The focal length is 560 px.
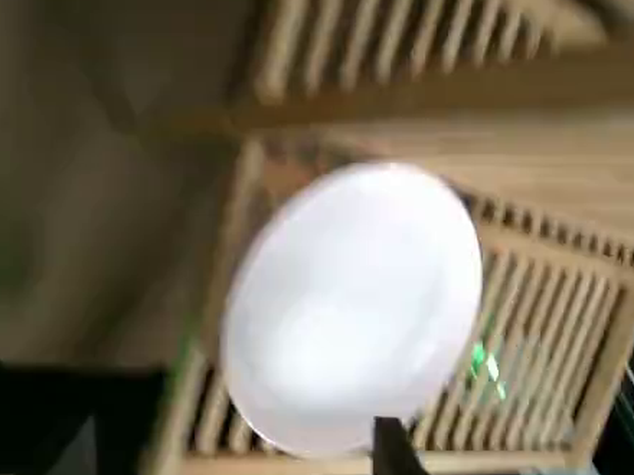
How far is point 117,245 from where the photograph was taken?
1.814 ft

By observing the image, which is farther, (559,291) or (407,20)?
(559,291)

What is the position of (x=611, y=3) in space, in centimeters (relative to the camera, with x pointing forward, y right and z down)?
(40.7, 20.2, -16.2)

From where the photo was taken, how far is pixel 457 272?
386 mm

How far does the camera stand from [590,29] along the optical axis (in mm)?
398

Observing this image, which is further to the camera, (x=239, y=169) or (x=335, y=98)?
(x=239, y=169)

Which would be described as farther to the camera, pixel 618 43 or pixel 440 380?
pixel 440 380

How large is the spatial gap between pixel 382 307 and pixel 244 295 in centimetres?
11.6

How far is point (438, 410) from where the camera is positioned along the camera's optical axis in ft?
1.467

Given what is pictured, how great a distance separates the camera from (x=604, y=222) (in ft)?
1.410

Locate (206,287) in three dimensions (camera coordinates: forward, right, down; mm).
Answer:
(297, -59, 27)

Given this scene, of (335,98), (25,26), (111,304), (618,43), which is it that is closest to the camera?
(618,43)

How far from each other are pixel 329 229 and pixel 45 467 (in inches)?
9.11

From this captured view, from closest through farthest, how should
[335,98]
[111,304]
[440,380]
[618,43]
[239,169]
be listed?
[618,43] → [335,98] → [239,169] → [440,380] → [111,304]

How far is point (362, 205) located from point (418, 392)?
0.153 meters

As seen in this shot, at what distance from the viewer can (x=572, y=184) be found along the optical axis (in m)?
0.323

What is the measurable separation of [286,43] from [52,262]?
38.9cm

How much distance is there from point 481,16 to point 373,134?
0.702ft

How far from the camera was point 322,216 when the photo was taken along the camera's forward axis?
31.7cm

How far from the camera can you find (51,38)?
361 mm

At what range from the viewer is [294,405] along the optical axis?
34.8 centimetres

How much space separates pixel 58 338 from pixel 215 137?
490mm

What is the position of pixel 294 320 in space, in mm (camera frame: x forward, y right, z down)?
(341, -14, 51)
